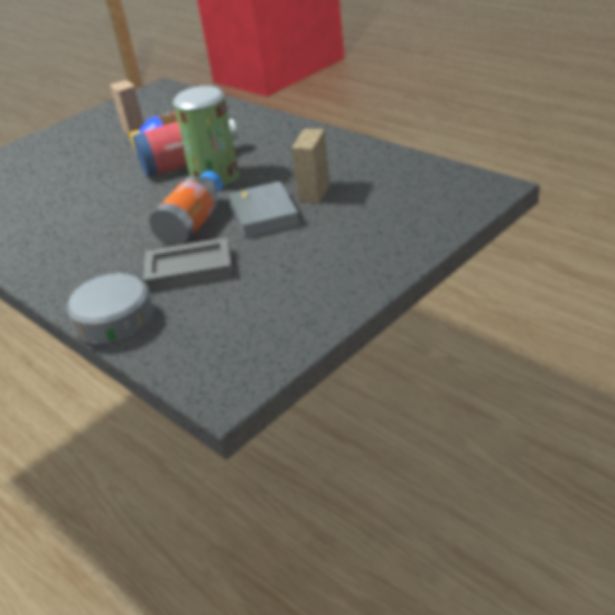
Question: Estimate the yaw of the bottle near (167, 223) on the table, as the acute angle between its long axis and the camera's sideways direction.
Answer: around 69 deg

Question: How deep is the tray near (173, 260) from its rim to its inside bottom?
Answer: around 8 mm

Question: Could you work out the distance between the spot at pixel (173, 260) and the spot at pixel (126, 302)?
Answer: around 118 mm

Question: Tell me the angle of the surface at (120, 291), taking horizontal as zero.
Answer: around 0 deg

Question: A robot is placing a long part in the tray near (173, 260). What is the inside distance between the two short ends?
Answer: around 79 mm

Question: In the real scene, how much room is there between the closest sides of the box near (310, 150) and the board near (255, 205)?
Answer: around 14 mm

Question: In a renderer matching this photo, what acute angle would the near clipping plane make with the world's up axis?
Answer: around 37 deg

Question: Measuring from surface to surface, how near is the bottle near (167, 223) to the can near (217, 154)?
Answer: around 19 mm

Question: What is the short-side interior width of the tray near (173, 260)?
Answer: around 41 mm

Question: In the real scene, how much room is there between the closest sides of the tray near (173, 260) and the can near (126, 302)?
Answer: around 14 mm

